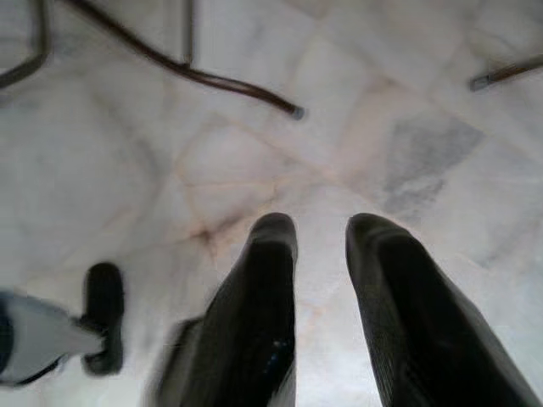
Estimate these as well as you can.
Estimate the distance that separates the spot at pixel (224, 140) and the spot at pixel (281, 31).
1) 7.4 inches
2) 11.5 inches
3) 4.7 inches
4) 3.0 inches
2
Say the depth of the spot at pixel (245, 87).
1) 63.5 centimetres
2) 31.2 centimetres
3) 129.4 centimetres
1
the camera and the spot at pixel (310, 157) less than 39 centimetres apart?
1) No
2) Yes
1
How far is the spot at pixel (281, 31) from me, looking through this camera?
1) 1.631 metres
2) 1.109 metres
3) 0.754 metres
3
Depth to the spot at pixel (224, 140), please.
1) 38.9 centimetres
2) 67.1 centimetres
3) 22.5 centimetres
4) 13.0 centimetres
2
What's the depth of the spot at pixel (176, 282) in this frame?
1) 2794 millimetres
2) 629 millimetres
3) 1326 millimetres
2
